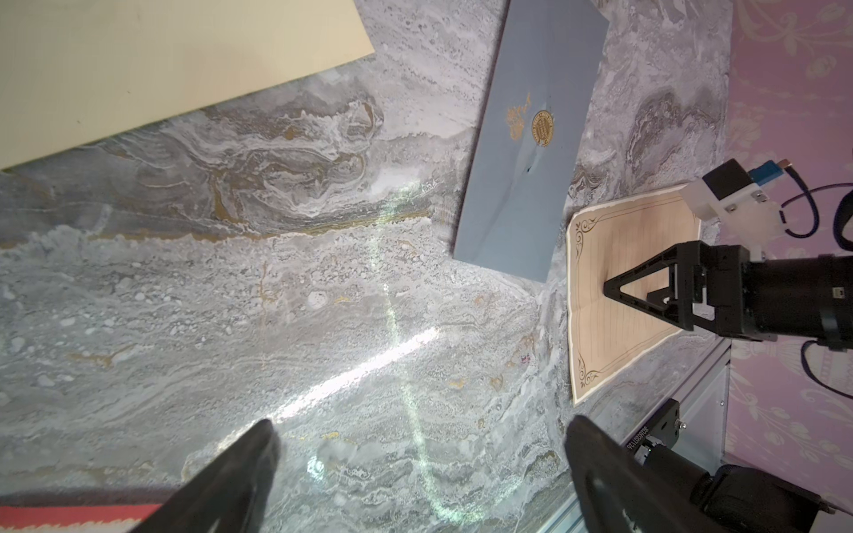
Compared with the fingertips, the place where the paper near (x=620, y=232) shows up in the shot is higher.
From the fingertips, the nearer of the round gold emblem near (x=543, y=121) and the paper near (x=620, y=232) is the round gold emblem.
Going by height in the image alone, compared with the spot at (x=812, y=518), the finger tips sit higher.
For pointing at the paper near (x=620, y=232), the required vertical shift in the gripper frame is down.
